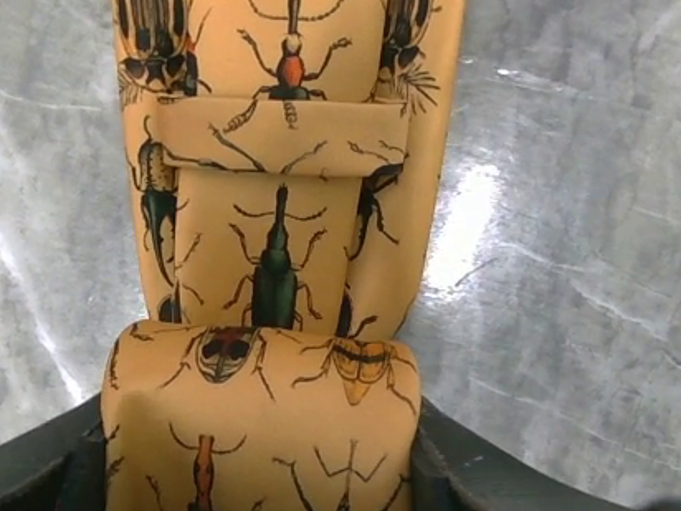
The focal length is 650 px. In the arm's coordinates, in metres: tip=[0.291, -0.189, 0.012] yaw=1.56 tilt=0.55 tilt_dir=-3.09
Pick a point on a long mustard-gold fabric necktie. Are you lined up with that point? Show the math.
Long mustard-gold fabric necktie: at (288, 25)
Going straight down, the gripper lands at: (269, 372)
Gap right in the image ≈ 0.004 m
Gap up in the image ≈ 0.073 m
Image right, in the arm's axes = (cos(yaw), sin(yaw)) = (cos(1.56), sin(1.56)) = (0.011, 1.000)
Image up, in the arm's axes = (-sin(yaw), cos(yaw)) = (-1.000, 0.011)
Move = gap right × image right + gap up × image up = 0.004 × (0.011, 1.000) + 0.073 × (-1.000, 0.011) = (-0.073, 0.005) m
Target = tip + move = (0.291, -0.189) + (-0.073, 0.005) = (0.218, -0.184) m
Length of the move = √((-0.073)² + 0.005²) = 0.073 m
Lined up (within 0.02 m)? 0.073 ≥ 0.02, so no
